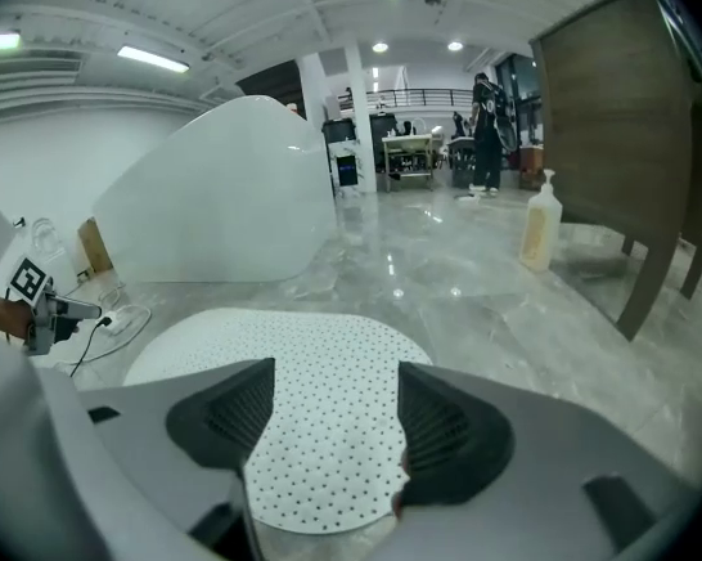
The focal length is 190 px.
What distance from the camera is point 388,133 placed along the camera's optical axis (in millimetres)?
2531

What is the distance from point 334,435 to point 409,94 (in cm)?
971.3

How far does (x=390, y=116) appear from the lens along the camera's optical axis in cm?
259.3

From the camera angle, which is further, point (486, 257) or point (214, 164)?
point (486, 257)

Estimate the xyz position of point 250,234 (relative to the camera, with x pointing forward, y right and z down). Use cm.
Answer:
(53.8, -31.2, -13.9)

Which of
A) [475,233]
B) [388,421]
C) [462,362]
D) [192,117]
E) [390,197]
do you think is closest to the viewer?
[388,421]

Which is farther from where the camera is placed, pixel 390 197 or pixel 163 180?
pixel 390 197

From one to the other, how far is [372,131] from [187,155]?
3187 millimetres

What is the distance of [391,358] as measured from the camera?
1.050 feet

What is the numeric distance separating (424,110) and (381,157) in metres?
6.205

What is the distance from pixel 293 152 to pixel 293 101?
169.37 inches

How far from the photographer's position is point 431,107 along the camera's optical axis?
582.0 centimetres

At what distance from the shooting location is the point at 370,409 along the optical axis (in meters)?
0.246

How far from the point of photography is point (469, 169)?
2571 mm

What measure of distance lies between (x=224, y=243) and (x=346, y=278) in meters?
0.430

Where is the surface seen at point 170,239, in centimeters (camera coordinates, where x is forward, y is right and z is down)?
(58.1, -72.9, -15.2)

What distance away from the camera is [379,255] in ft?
2.361

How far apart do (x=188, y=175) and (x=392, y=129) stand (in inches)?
126.15

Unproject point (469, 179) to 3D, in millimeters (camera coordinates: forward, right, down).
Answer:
(2637, 1958, -1590)

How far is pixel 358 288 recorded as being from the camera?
53.3cm

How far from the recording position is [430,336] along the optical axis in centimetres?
35.9

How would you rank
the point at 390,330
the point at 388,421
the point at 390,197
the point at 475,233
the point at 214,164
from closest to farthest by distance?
the point at 388,421, the point at 390,330, the point at 214,164, the point at 475,233, the point at 390,197

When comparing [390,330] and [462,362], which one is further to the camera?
[390,330]
